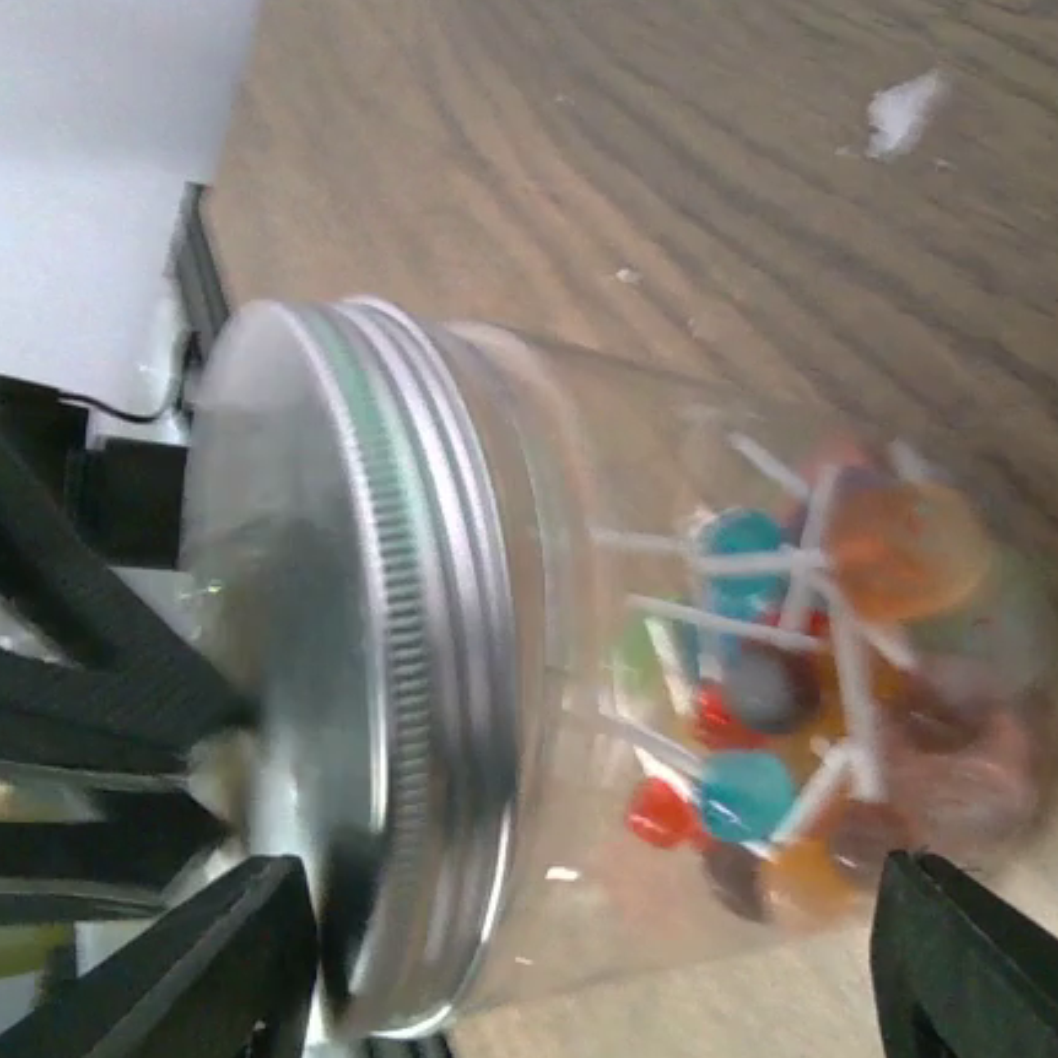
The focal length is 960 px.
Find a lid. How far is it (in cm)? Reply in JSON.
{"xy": [308, 401], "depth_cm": 10.0}
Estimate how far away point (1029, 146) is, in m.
0.15
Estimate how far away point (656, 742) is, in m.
0.10
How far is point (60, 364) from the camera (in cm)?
72.6
